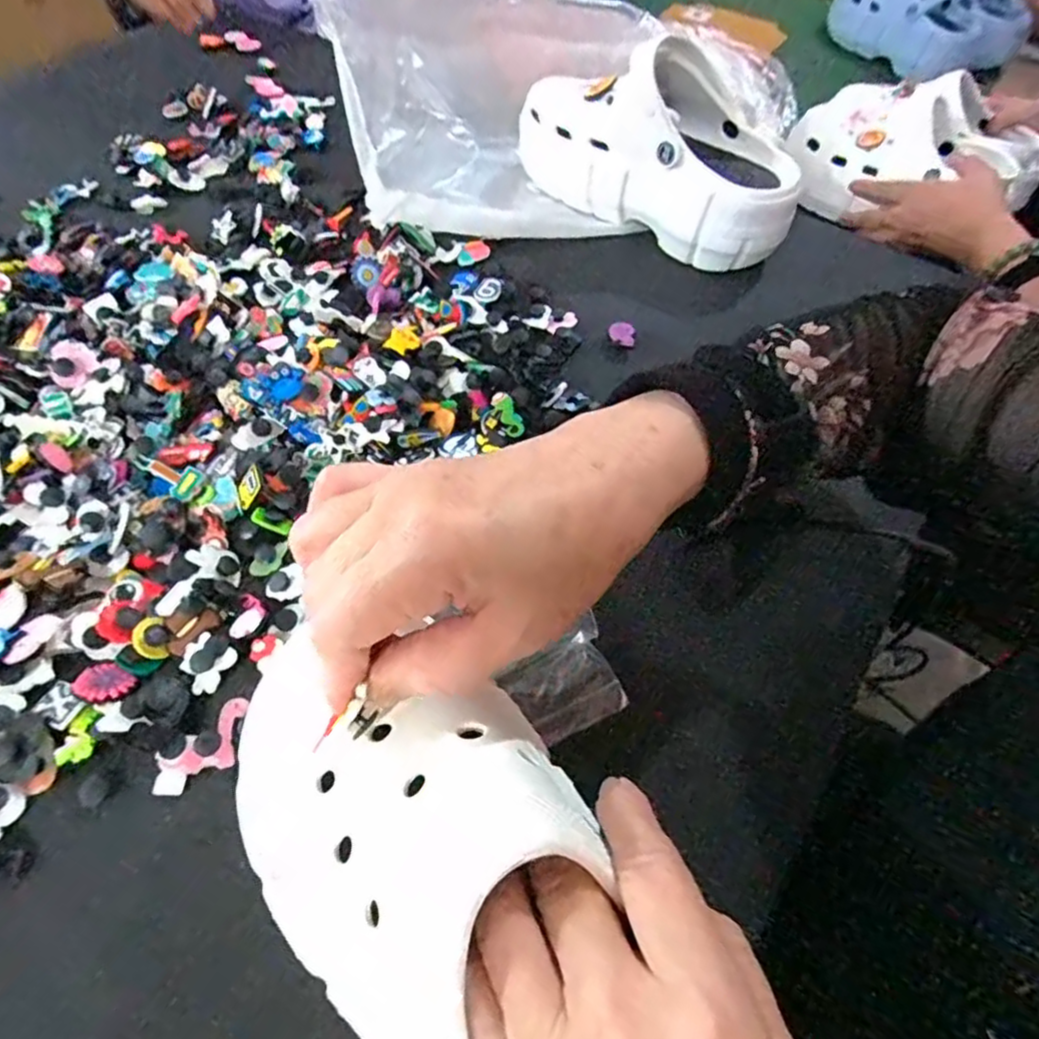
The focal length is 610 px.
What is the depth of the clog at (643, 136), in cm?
49.2
